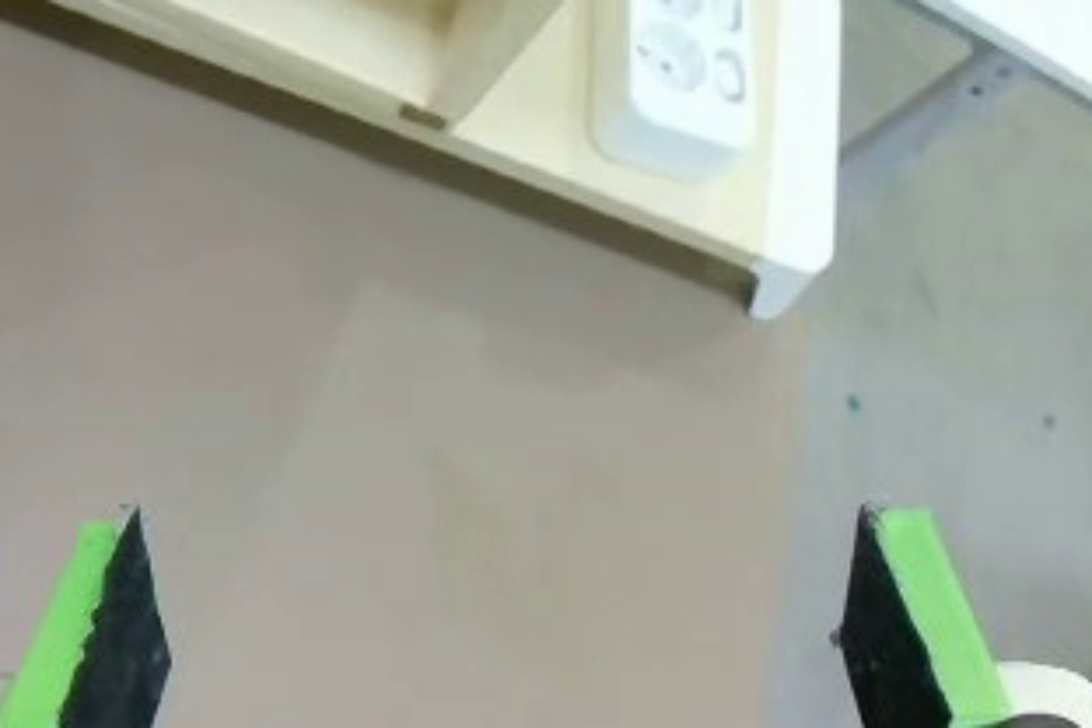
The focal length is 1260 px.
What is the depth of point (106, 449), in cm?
50.0
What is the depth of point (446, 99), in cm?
54.5
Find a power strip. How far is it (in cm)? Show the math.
Pixel: (698, 12)
Endpoints: (596, 19), (747, 19)
Size in the image = 747 - 596 = 151 px
True size: about 7.7 cm
Depth = focal length * true size / size in the image = 1260 * 7.7 / 151 = 64.3 cm
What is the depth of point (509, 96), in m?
0.588
